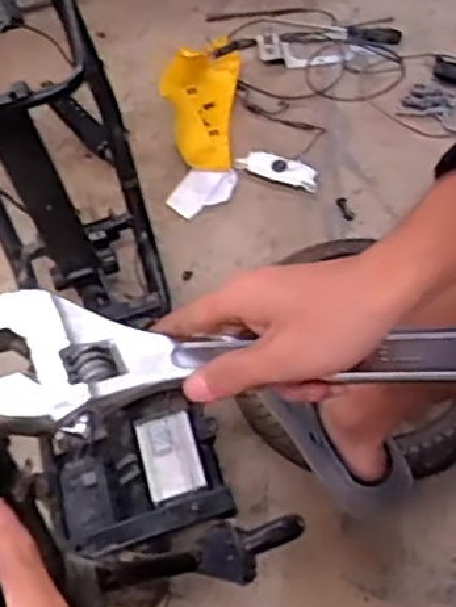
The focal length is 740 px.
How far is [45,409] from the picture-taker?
0.388m

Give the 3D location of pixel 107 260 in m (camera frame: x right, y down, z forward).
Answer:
(-0.177, -0.064, 1.087)

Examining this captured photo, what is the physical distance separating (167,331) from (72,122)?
1.075 m

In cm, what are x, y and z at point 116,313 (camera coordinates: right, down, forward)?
(-15.8, 1.2, 105.7)

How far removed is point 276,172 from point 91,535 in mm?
685

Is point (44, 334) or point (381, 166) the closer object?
point (44, 334)

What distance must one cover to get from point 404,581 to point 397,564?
1.9 cm

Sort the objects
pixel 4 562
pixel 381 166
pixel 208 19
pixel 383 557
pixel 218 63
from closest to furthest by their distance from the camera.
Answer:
pixel 4 562
pixel 383 557
pixel 381 166
pixel 218 63
pixel 208 19

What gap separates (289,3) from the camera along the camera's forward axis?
1633 mm

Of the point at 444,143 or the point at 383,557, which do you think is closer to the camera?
the point at 383,557

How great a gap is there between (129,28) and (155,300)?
834mm

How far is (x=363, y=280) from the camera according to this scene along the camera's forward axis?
39.0cm

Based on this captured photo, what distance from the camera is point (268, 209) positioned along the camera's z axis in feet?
4.128

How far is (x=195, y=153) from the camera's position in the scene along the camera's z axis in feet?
4.243

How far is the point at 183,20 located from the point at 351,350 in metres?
1.434

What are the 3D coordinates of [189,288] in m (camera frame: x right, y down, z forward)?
(-0.059, -0.025, 1.155)

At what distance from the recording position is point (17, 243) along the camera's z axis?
1.114 metres

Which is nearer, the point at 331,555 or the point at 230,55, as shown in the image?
the point at 331,555

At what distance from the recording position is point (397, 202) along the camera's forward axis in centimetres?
123.2

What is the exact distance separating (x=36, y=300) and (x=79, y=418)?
81 mm

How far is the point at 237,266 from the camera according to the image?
118.5cm

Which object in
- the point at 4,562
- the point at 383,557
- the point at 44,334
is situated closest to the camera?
the point at 4,562

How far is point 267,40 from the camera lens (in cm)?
152.6
